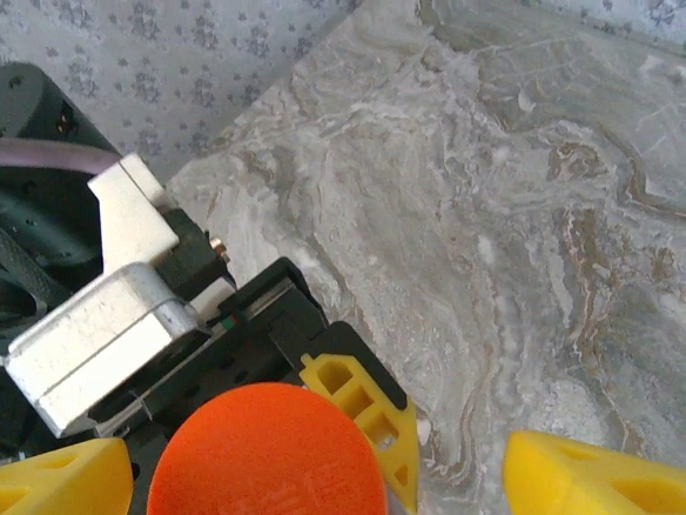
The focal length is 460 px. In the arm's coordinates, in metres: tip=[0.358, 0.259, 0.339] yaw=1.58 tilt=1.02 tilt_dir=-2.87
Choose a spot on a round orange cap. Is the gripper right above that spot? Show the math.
Round orange cap: at (267, 476)
Where the gripper would land: (316, 456)
Gap right in the image ≈ -0.009 m
Gap up in the image ≈ -0.004 m
Image right, in the arm's axes = (cos(yaw), sin(yaw)) = (cos(1.58), sin(1.58)) = (-0.009, 1.000)
Image up, in the arm's axes = (-sin(yaw), cos(yaw)) = (-1.000, -0.009)
Move = gap right × image right + gap up × image up = -0.009 × (-0.009, 1.000) + (-0.004) × (-1.000, -0.009) = (0.004, -0.009) m
Goal = tip + move = (0.358, 0.259) + (0.004, -0.009) = (0.362, 0.250) m
Length of the move = √(0.004² + (-0.009)²) = 0.010 m
Lined up (within 0.02 m)? 0.010 < 0.02, so yes
